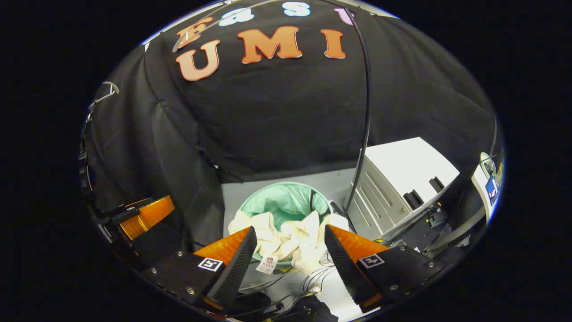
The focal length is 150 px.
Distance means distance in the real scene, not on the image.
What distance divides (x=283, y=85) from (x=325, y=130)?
492 millimetres

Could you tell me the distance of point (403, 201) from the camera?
39.1cm

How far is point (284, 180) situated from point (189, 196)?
2.850 ft

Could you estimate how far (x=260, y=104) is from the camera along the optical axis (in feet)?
2.853

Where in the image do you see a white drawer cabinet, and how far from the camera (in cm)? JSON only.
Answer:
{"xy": [402, 179], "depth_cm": 47.0}

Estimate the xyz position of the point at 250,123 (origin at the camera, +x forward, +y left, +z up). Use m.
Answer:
(0.961, 0.256, 0.329)

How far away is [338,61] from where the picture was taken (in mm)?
687

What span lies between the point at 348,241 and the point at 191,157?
120.5 centimetres

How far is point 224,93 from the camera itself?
768 mm

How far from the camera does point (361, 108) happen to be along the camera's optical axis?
93.3 centimetres

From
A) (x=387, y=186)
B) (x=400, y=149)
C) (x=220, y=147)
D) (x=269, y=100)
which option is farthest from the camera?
(x=220, y=147)

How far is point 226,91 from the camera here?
759 mm

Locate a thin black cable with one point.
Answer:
(365, 135)

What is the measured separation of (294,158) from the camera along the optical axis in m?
1.223

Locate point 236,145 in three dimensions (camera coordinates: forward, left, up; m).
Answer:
(1.073, 0.400, 0.169)

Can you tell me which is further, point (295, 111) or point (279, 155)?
point (279, 155)

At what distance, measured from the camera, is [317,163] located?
128.3 cm

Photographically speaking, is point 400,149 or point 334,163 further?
point 334,163

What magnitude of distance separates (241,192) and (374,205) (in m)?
1.153

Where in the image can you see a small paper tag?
[267,264]
